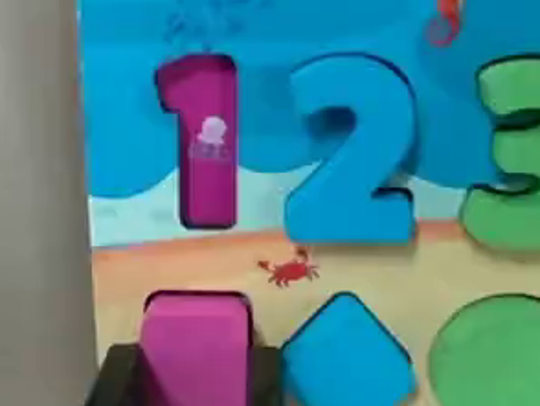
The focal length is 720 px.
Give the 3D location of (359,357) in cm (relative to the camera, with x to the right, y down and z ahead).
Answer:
(2.0, 3.4, 16.2)

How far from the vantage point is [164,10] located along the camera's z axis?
141mm

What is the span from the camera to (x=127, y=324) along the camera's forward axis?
6.43 inches

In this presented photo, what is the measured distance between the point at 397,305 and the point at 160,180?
5.9cm

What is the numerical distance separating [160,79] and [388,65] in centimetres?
4.7

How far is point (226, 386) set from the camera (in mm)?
157

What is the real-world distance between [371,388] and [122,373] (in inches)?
2.31

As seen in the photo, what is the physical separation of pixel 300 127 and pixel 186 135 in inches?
0.95

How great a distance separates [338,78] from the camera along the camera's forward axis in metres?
0.14

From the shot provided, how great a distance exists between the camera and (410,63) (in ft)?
0.47

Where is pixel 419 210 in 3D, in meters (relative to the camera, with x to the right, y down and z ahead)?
(0.032, 0.001, 0.154)

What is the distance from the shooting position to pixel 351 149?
5.76 inches

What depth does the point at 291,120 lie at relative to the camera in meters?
0.15

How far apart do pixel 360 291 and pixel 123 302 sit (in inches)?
2.09

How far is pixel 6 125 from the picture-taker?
0.15 m

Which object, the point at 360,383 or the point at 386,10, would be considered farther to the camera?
the point at 360,383

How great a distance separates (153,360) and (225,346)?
0.02 metres

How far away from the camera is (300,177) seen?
15.2 centimetres

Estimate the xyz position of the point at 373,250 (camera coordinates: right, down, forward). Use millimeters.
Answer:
(22, 10, 157)
